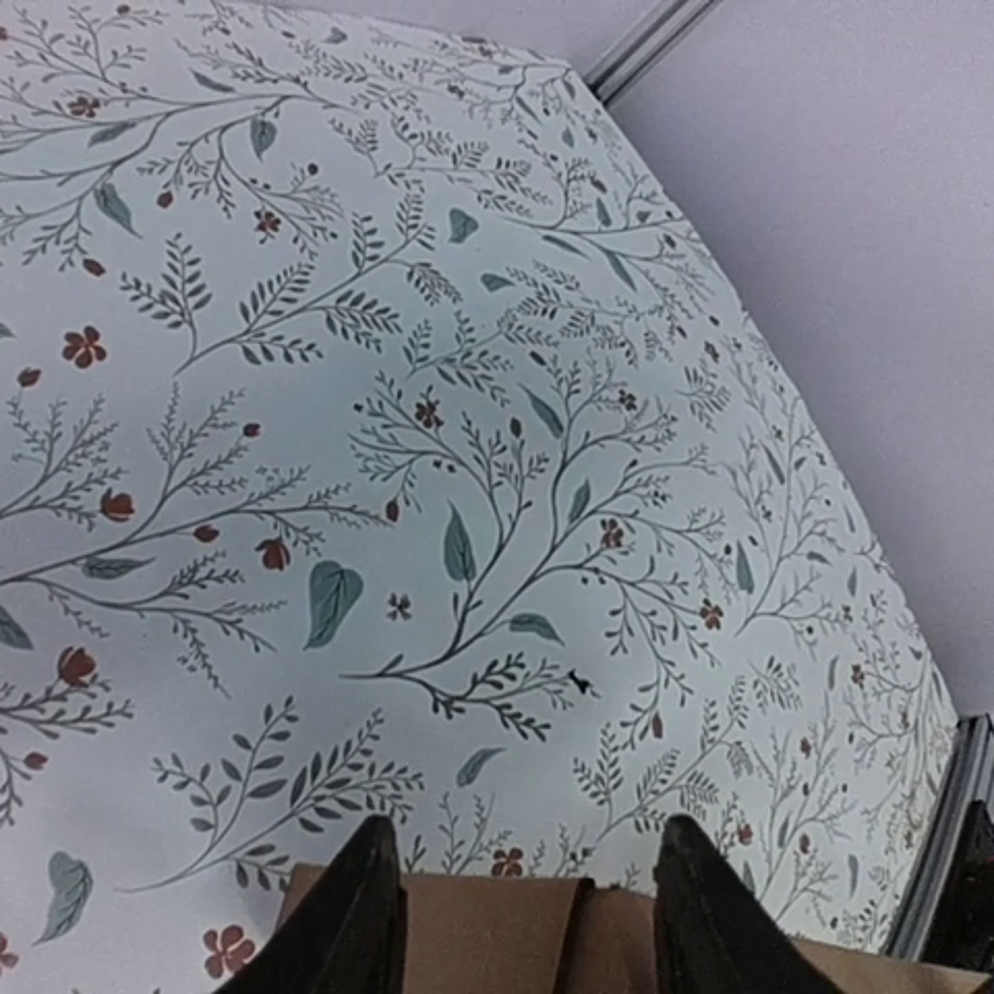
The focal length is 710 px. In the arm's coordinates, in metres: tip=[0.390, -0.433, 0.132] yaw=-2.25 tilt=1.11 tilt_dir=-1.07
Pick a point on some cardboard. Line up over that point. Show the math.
Cardboard: at (483, 932)
Where the gripper would land: (259, 843)
Offset right in the picture ≈ 0.011 m
Offset up in the picture ≈ -0.015 m
Picture right, in the arm's axes = (cos(yaw), sin(yaw)) = (cos(-2.25), sin(-2.25)) = (-0.628, -0.778)
Picture up, in the arm's axes = (-sin(yaw), cos(yaw)) = (0.778, -0.628)
Move = offset right · picture right + offset up · picture up = 0.011 · (-0.628, -0.778) + (-0.015) · (0.778, -0.628) = (-0.019, 0.001) m
Goal = tip + move = (0.390, -0.433) + (-0.019, 0.001) = (0.371, -0.432) m
Length of the move = √((-0.019)² + 0.001²) = 0.019 m
Already lined up (within 0.02 m)? 0.019 < 0.02, so yes
